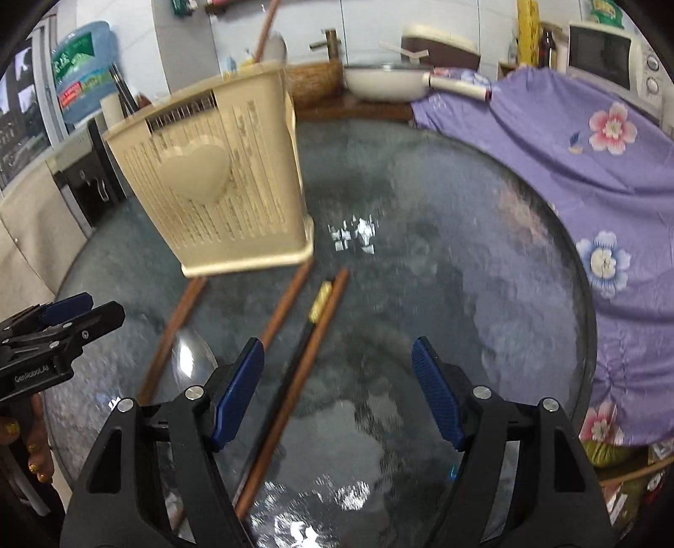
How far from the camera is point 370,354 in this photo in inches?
6.28

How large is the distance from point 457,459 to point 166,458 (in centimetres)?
18.5

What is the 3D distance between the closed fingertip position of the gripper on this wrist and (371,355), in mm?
40

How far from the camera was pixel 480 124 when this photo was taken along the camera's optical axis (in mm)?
525

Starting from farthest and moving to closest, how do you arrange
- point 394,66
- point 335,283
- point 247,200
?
1. point 394,66
2. point 335,283
3. point 247,200

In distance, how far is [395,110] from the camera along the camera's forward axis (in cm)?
61.1

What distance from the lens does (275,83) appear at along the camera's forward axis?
0.114 metres

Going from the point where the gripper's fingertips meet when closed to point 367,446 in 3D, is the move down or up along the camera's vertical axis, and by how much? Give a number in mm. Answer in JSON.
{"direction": "down", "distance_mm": 60}

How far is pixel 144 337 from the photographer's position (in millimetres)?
180

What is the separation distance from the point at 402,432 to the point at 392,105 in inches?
30.55

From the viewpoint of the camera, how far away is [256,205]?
0.178m

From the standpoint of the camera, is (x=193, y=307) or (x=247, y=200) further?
(x=193, y=307)

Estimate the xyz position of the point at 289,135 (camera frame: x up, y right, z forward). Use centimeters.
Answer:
(8.8, -3.0, 14.8)

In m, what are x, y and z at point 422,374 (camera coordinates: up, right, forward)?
(-0.041, 0.034, 0.094)

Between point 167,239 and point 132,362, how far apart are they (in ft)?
0.377

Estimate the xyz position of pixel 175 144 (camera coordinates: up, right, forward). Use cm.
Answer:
(8.3, -10.5, 13.0)

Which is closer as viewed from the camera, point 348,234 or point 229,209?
point 229,209

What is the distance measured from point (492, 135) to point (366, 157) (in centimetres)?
42.5

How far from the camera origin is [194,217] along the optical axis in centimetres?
17.9

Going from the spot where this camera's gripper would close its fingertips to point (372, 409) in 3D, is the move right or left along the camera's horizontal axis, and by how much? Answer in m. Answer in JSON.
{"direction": "right", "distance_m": 0.020}

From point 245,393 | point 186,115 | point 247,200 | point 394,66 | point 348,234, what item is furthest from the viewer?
point 394,66

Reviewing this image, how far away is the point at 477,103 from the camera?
1.665ft

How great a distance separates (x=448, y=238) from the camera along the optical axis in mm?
225

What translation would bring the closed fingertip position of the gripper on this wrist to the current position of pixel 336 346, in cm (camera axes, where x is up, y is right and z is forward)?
(-1.2, -0.1, 3.6)

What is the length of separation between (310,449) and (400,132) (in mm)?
517

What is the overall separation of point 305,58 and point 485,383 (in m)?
1.226

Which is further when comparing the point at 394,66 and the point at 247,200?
the point at 394,66
